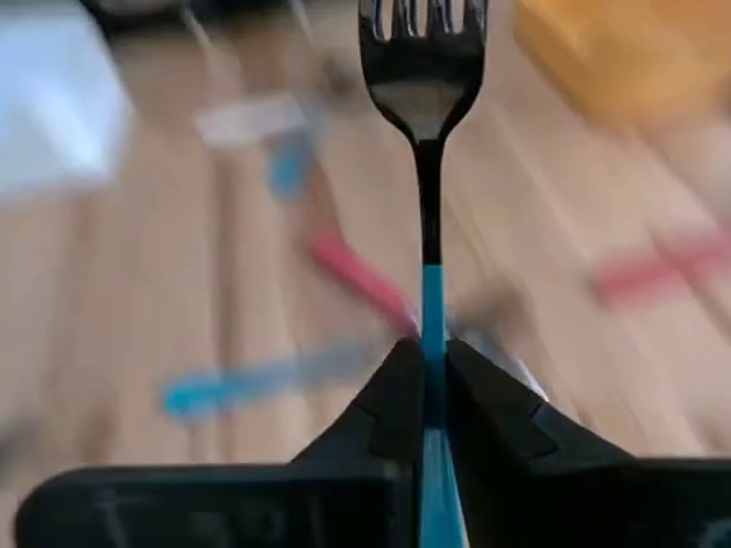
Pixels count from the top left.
measured depth of the fork at 427,92 (millimeters): 107
estimated 3D distance, the spot at 526,29 to the fork at 427,92 (millimeters): 369
the spot at 504,279 range from camera (millimeters): 291
